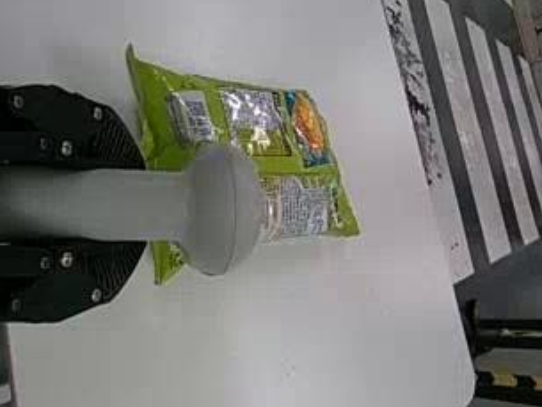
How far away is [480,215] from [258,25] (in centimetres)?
294.5

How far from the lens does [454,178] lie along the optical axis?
2.70 meters

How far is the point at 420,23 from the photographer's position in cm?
287.7

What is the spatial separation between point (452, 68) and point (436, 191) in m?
1.31

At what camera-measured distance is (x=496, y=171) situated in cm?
339.0

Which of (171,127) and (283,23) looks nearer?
(171,127)

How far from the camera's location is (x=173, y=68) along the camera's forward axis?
0.34m

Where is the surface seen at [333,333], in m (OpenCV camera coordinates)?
(0.066, 0.138, 0.413)

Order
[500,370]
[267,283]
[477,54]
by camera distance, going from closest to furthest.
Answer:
[267,283] < [500,370] < [477,54]

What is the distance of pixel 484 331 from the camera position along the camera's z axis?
245.6 cm

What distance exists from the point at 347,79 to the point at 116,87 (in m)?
0.34

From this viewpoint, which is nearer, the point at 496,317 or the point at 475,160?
the point at 496,317

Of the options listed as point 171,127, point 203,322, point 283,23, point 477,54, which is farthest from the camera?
point 477,54

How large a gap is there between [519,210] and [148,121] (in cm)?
412.3

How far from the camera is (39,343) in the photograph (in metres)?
0.23

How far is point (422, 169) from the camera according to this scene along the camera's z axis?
0.63 meters

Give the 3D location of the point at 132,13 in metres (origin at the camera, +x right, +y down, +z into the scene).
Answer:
(-0.119, -0.163, 0.325)

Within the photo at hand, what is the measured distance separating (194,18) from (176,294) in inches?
10.31

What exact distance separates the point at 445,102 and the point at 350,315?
2874mm

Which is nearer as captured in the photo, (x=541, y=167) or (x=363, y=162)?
(x=363, y=162)

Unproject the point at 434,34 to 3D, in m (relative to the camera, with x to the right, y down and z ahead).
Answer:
(1.284, -1.332, 3.033)

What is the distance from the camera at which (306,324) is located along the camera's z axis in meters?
0.39

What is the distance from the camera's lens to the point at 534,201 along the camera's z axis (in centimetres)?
405.2
